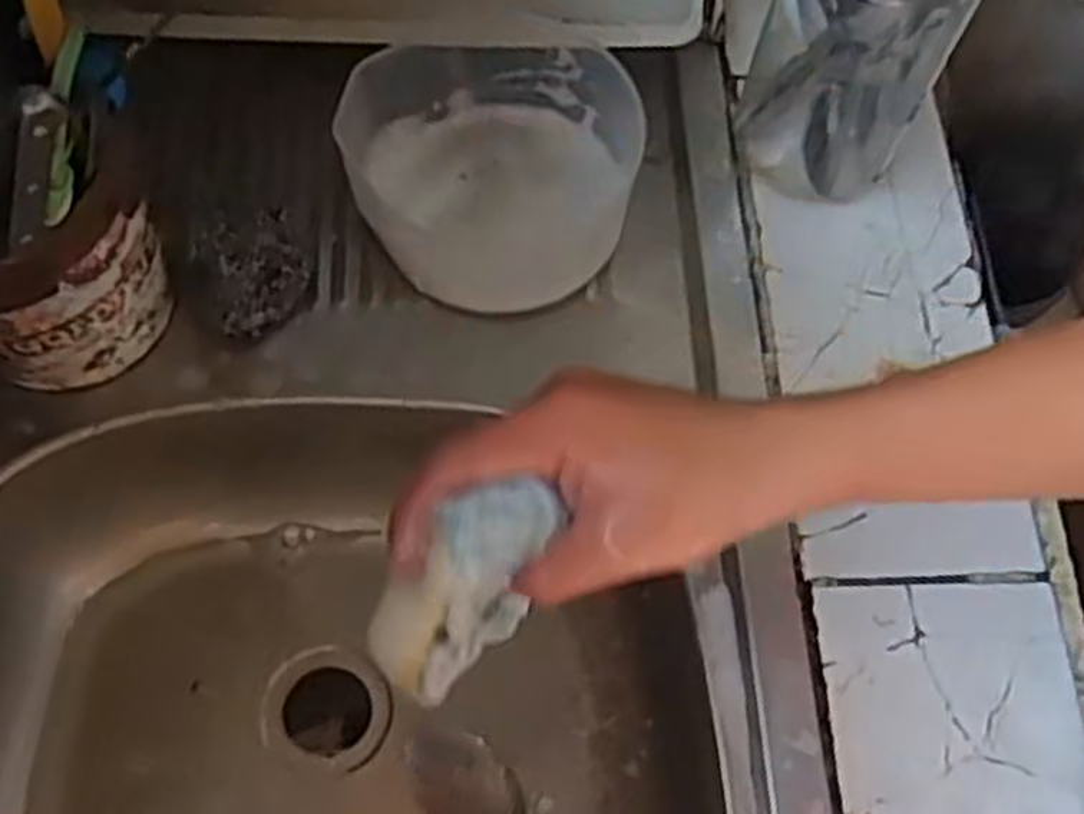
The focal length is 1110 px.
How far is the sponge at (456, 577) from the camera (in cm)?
36.9
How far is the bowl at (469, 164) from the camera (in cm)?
58.4
